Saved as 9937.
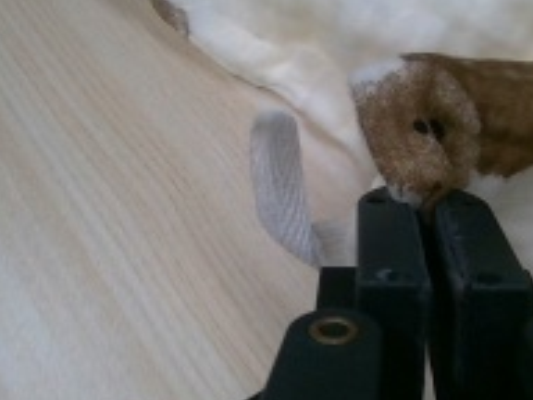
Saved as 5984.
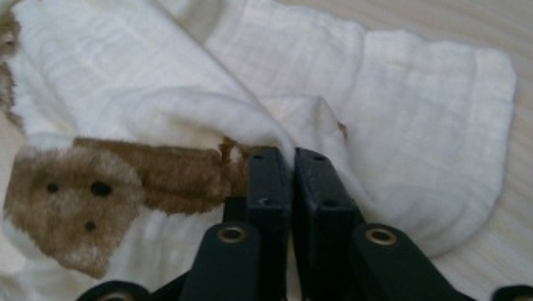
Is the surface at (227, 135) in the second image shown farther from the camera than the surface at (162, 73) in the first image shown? No.
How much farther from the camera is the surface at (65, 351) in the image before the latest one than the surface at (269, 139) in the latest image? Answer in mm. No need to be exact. 38 mm.
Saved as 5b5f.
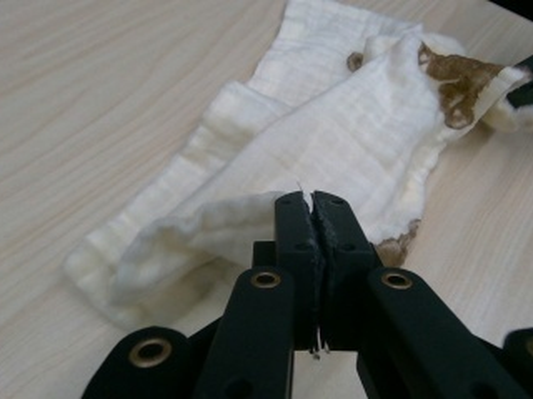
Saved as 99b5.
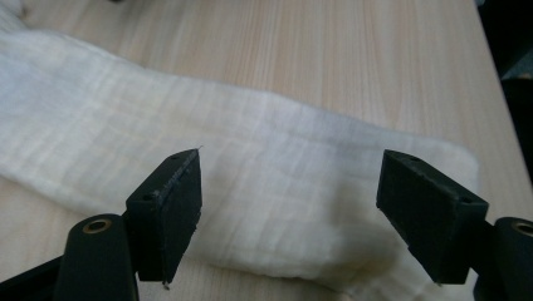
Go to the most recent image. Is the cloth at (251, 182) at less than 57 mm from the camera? No.
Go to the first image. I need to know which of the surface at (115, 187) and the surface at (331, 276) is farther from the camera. The surface at (115, 187).
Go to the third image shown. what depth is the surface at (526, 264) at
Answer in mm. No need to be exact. 177 mm.
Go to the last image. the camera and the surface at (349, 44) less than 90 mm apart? No.
